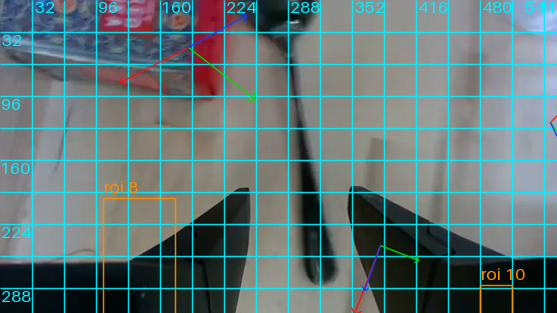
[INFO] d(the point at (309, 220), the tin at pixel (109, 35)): 5.1 inches.
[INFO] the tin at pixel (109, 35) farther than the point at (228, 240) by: 1.6 inches.
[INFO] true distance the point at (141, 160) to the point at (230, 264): 4.1 inches.
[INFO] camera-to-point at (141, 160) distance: 6.2 inches.
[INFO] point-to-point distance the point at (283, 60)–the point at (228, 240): 4.7 inches.
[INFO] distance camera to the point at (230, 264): 3.0 inches.
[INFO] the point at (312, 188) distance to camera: 6.5 inches.
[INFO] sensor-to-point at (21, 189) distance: 5.9 inches.
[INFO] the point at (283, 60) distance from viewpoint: 6.5 inches.
